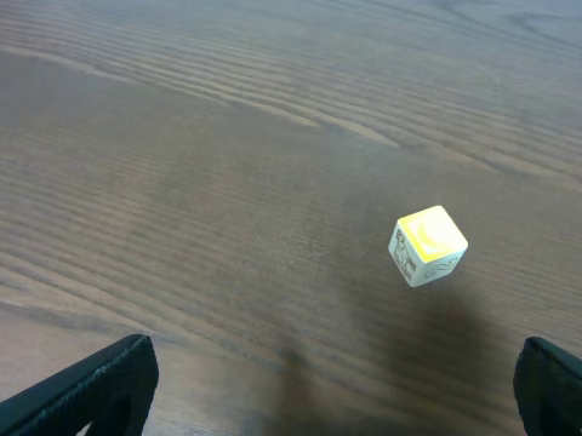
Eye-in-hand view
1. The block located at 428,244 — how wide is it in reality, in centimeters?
4.0cm
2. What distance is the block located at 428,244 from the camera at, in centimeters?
20.8cm
